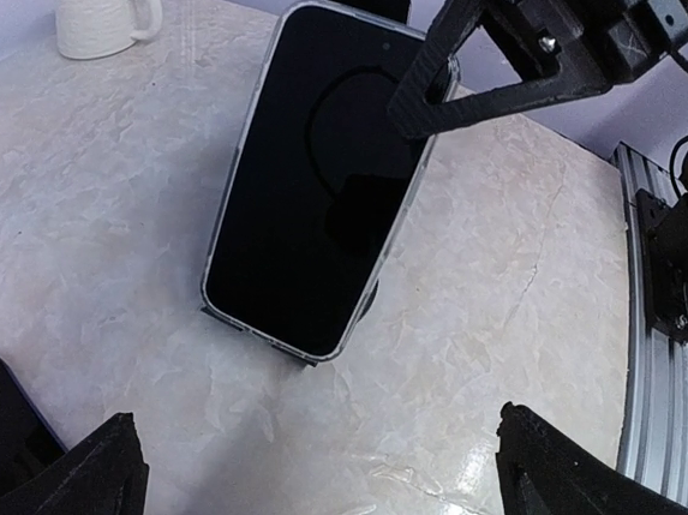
Would a student be correct in claiming the camera is closer to the white mug than to the phone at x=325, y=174?
no

Mirror this picture across its vertical midline: is the white mug now left or right of centre?
right

If you swept your eyes down from the top edge of the picture, which of the phone or the white mug would you come to first?
the white mug

If the items were listed from top to bottom as they appear in the image, would the white mug come before the phone?
yes

If the two vertical halves of the frame changed places, would the white mug be found to the right of the centre line?
yes

Would the phone need a longer hook than the white mug to pull it in to the camera?
no

